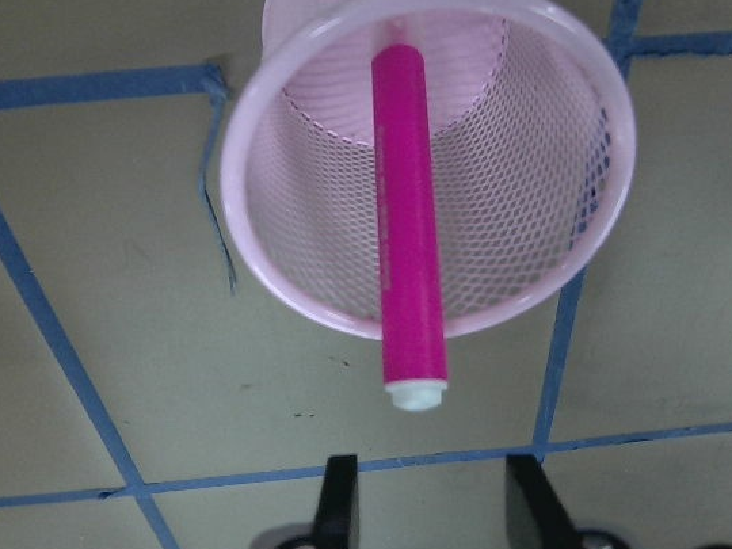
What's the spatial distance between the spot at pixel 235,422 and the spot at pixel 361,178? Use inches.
7 inches.
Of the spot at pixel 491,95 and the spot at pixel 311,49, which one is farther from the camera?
The spot at pixel 491,95.
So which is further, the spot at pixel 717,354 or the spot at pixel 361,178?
The spot at pixel 717,354.
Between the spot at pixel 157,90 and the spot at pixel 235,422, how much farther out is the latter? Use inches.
5 inches.
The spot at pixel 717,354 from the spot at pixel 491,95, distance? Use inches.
9 inches.
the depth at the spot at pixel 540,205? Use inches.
7 inches.
